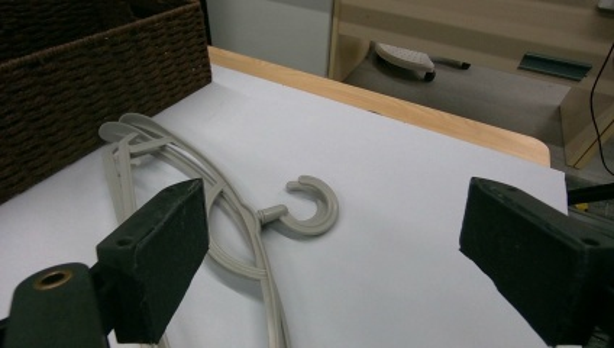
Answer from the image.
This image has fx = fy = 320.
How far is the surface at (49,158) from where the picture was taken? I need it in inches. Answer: around 13.1 inches
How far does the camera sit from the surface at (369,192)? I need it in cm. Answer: around 34.3 centimetres
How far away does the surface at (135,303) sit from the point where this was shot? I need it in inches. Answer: around 2.6 inches
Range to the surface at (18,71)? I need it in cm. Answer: around 28.4 centimetres
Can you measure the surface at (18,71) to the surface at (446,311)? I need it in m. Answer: around 0.426 metres
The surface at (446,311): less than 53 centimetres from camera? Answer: yes
